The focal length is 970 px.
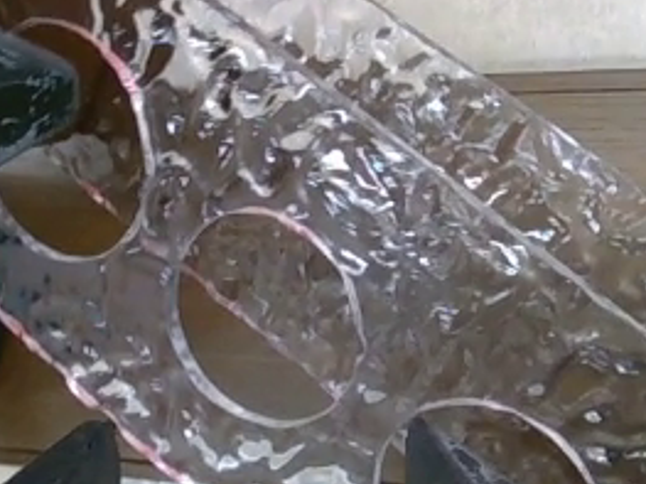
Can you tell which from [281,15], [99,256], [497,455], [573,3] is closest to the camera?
[497,455]

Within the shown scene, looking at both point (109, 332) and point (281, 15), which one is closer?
point (109, 332)

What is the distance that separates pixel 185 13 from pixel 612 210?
78 mm

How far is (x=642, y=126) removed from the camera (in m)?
0.22

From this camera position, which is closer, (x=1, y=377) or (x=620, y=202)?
(x=620, y=202)

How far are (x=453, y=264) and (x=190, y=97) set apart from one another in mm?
47

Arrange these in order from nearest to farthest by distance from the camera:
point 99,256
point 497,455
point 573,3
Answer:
point 497,455 → point 99,256 → point 573,3

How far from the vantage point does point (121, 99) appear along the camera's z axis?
0.16 metres

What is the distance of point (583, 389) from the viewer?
144mm

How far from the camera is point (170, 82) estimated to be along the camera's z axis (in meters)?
0.15

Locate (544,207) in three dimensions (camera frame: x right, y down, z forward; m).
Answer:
(0.037, -0.006, 0.169)

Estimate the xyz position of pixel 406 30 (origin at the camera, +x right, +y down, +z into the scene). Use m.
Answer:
(0.015, -0.040, 0.189)

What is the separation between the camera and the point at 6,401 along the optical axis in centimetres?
25.5

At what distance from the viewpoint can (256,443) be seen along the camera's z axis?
0.16m

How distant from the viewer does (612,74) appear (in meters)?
0.22

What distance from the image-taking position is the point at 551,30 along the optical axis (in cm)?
25.2

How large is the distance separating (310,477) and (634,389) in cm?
5.3

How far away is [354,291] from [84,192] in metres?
0.06

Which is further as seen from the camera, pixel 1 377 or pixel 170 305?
pixel 1 377

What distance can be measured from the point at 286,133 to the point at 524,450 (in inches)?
2.33

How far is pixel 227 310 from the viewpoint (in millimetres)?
157

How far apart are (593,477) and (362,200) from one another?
0.05m

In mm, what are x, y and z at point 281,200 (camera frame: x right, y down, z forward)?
(-6, -6, 147)
